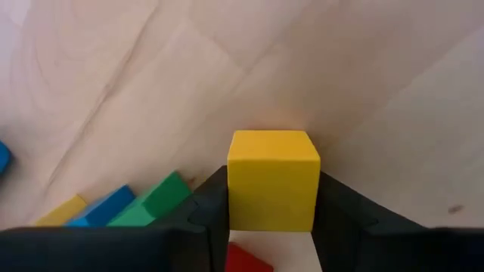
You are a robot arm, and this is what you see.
Input: Someone wants to drag the red block at (244, 260) to the blue block at (104, 208). Do they drag it right or left in the picture?
Output: Left
Input: Where is the red block at (244, 260) relative to the cube at (150, 207) in the image, left or right?
Output: Right
Input: Is the yellow block at (273, 159) wider than 18 mm across? True or false?
Output: True
Input: Keeping the cube at (150, 207) where it is, which way must the yellow block at (273, 159) be moved to reach it, right or left?
Output: Left
Input: Please state whether the yellow block at (273, 159) is down or up from the red block at (244, 260) in the image frame.
Output: Up
Input: In the displayed image, does the cube at (150, 207) lie down or up relative to the yellow block at (273, 159)?
Output: Down
Input: If the yellow block at (273, 159) were slid to the blue block at (104, 208), which way would it move in the image, down or up?
Output: Down
Input: When the red block at (244, 260) is the comparison point, does the yellow block at (273, 159) sit closer to the camera or farther from it?
Output: Closer
